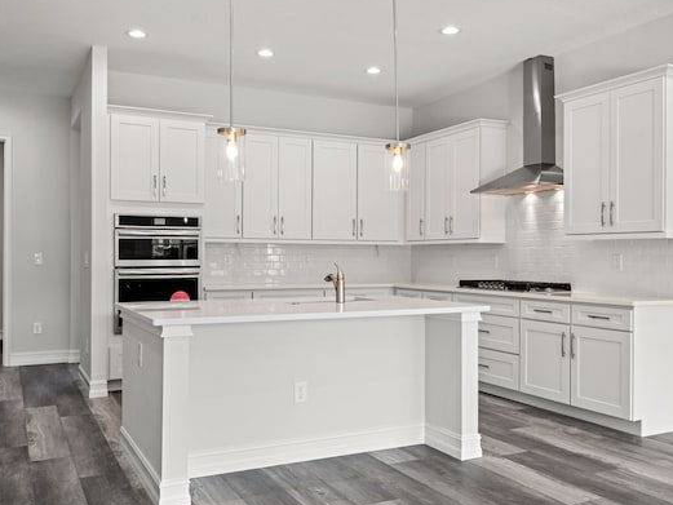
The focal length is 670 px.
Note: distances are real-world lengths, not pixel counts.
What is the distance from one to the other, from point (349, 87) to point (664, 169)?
3.39 meters

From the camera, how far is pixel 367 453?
383cm

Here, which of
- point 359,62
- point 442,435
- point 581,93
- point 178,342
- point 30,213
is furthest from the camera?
point 30,213

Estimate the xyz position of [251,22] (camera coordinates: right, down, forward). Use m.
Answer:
(-0.62, -1.68, 4.95)

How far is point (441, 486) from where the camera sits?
10.8 feet

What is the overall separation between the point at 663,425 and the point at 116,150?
181 inches

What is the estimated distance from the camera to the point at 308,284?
6742 mm

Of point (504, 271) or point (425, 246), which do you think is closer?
point (504, 271)

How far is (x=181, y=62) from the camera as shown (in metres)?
5.95

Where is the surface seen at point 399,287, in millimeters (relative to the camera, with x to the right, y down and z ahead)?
(647, 356, 6871)

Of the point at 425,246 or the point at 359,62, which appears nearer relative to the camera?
the point at 359,62

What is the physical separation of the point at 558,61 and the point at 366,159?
7.35 feet

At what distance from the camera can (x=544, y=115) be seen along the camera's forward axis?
18.2 ft

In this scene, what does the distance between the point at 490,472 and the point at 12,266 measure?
5.60 metres

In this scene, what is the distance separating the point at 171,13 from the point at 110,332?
2.60 m

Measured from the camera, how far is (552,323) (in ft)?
15.8

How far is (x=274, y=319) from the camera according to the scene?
314 centimetres

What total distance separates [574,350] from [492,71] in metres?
2.77

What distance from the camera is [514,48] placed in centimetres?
545

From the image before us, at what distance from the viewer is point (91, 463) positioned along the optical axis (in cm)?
370

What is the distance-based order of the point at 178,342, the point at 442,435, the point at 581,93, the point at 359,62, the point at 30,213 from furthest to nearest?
the point at 30,213 → the point at 359,62 → the point at 581,93 → the point at 442,435 → the point at 178,342

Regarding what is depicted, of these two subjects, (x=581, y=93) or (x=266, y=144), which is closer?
(x=581, y=93)

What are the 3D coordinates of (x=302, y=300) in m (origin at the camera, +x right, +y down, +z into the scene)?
(-0.21, 0.30, 4.24)
